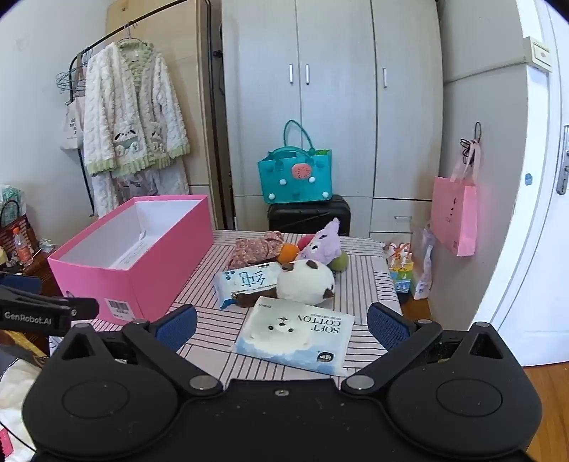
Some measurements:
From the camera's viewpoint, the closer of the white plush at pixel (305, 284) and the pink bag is the white plush.
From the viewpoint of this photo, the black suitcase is 1109mm away.
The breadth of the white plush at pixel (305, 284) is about 83mm.
